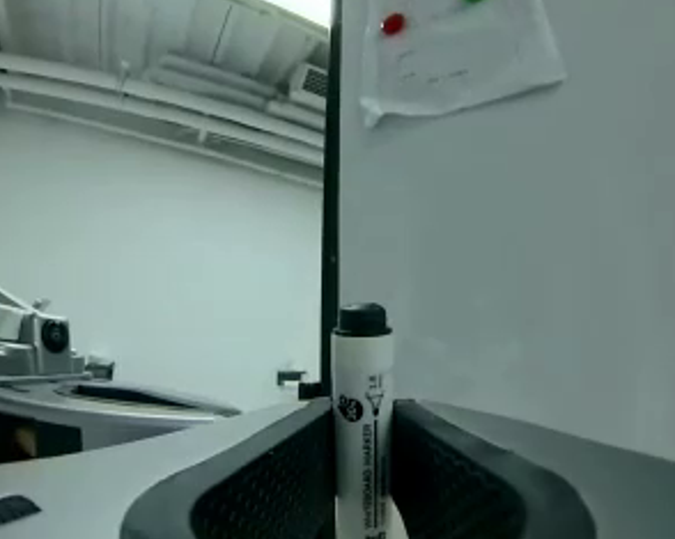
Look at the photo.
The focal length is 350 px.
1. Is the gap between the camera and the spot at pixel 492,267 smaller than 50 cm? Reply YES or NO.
YES
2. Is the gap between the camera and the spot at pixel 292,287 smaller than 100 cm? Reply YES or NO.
NO
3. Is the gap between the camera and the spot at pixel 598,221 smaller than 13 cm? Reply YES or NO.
NO
